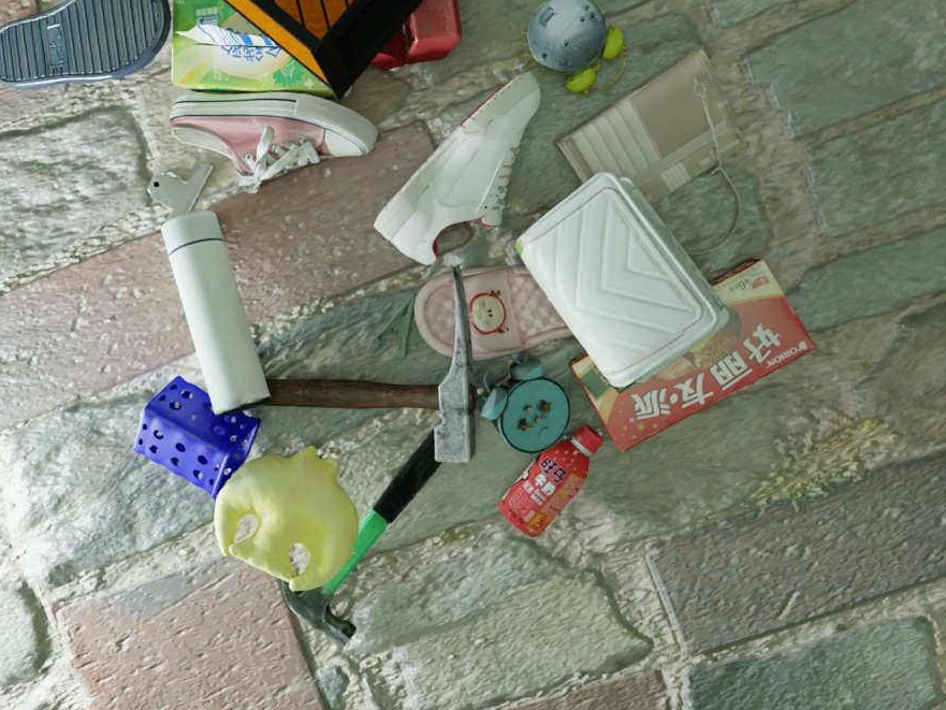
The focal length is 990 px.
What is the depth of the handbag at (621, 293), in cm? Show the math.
Edge pixels: (562, 200), (677, 359)
Physical size across the line of sight ~ 20.4 cm
Size in the image = sqrt((677 - 562)**2 + (359 - 200)**2) = 196 px
Distance = focal length * physical size / size in the image = 990 * 20.4 / 196 = 103.0 cm
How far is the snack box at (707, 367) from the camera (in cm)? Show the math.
Edge pixels: (594, 408), (788, 298)
Physical size across the line of sight ~ 24.6 cm
Size in the image = sqrt((788 - 594)**2 + (408 - 298)**2) = 223 px
Distance = focal length * physical size / size in the image = 990 * 24.6 / 223 = 109.2 cm
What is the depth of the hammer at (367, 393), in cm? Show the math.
Edge pixels: (262, 402), (473, 402)
Physical size across the line of sight ~ 24.2 cm
Size in the image = 473 - 262 = 211 px
Distance = focal length * physical size / size in the image = 990 * 24.2 / 211 = 113.5 cm
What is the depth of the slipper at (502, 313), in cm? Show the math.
Edge pixels: (418, 330), (554, 307)
Physical size across the line of sight ~ 15.5 cm
Size in the image = sqrt((554 - 418)**2 + (330 - 307)**2) = 138 px
Distance = focal length * physical size / size in the image = 990 * 15.5 / 138 = 111.2 cm
